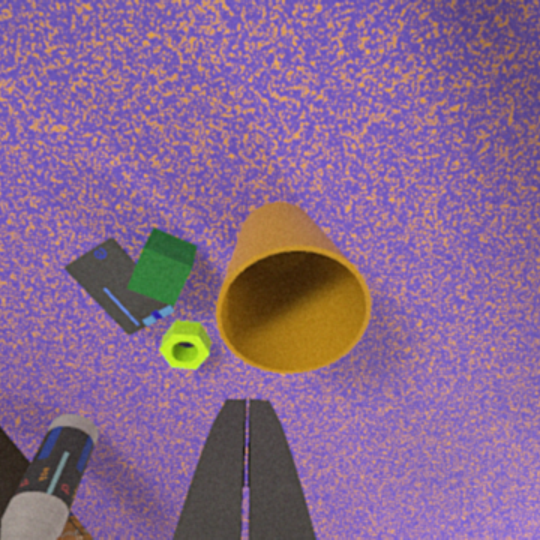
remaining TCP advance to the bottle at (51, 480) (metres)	0.11
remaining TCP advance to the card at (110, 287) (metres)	0.19
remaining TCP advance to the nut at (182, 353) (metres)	0.18
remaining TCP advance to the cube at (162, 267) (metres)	0.16
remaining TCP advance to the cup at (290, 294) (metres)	0.16
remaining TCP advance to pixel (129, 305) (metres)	0.19
